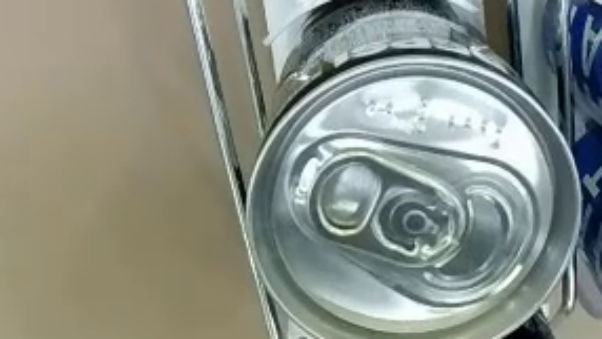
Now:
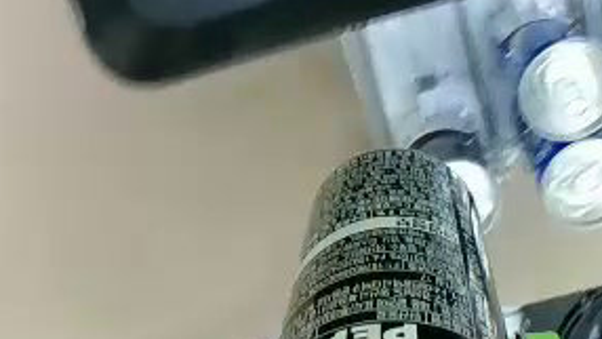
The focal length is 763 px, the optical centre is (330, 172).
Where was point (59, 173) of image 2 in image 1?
out of view
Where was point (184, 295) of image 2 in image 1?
out of view
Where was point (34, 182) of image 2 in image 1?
out of view
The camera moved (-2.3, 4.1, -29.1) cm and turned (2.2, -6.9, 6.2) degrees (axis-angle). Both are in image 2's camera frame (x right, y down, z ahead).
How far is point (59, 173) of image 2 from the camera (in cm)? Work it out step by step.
In image 1: out of view, so can't triangulate
Estimated depth: about 57.5 cm
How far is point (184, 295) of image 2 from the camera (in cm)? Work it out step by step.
In image 1: out of view, so can't triangulate
Estimated depth: about 60.5 cm
